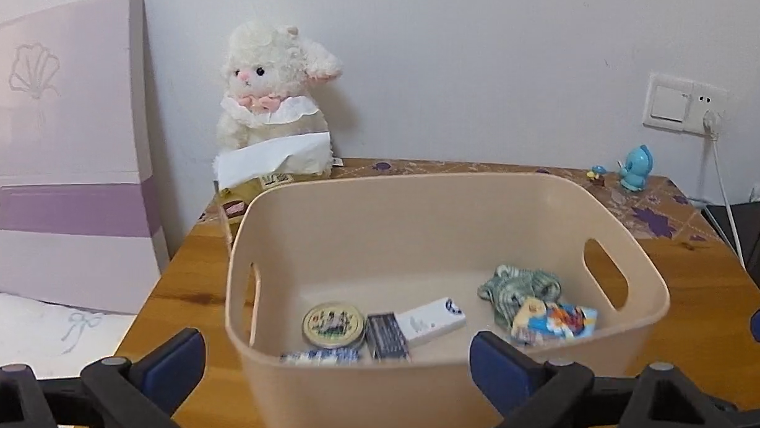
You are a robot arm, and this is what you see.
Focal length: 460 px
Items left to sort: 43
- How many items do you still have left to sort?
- 43 items
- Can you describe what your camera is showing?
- My camera shows a beige bin holding a few small items on a wooden table against a white wall, with a fluffy white toy behind it and dark gripper parts at the bottom edge.
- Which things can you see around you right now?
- I can see a plastic bin with a tin and small packages in it, a wooden table, a plush toy, a tissue pack, small figurines and a wall socket.
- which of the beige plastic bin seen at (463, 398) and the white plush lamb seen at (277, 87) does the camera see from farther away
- The white plush lamb.
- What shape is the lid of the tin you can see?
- Round
